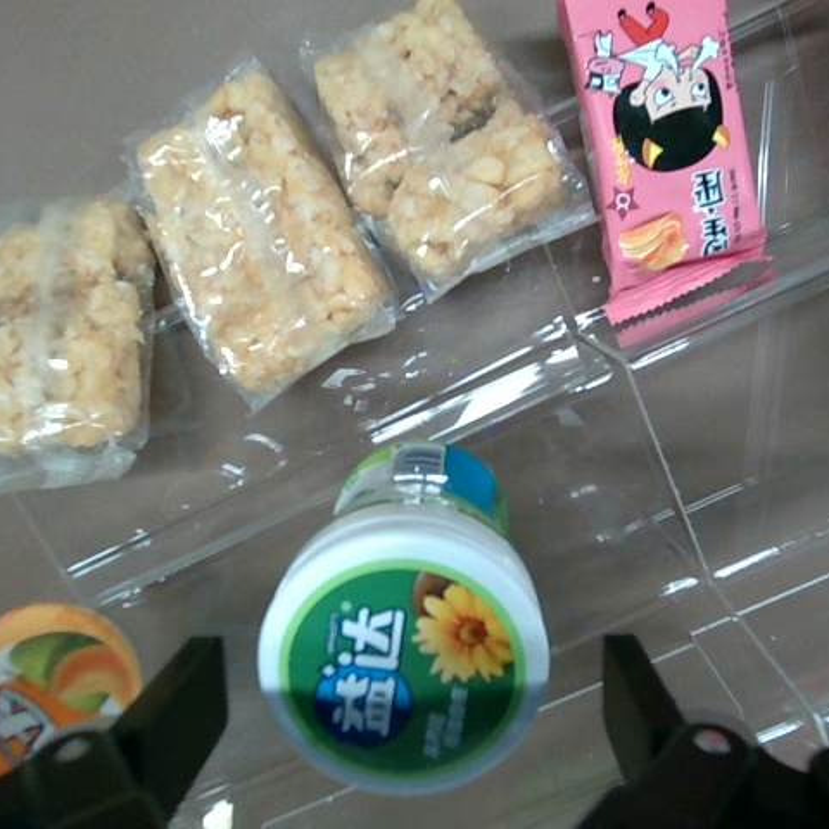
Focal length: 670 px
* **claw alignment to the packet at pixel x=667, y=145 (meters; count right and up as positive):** 0.073, 0.130
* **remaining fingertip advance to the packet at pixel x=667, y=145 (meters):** 0.068
